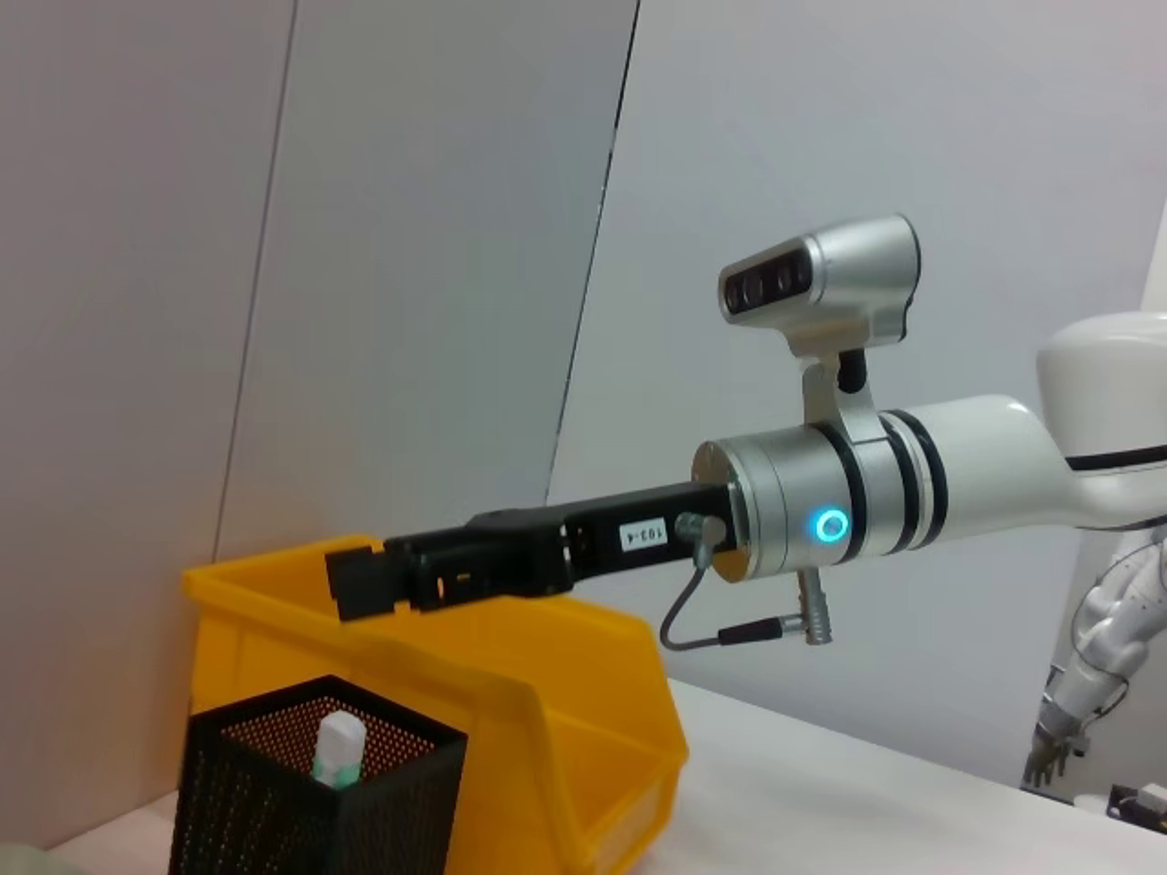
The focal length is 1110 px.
Can you estimate how long the glue at 341,744 is? Report lengths in millimeters. No need to be exact. Say it as you would aloud.
Twenty-six millimetres
how wide the glue at 341,744 is? Report lengths in millimeters. No need to be exact. Say it as you would aloud.
Sixteen millimetres
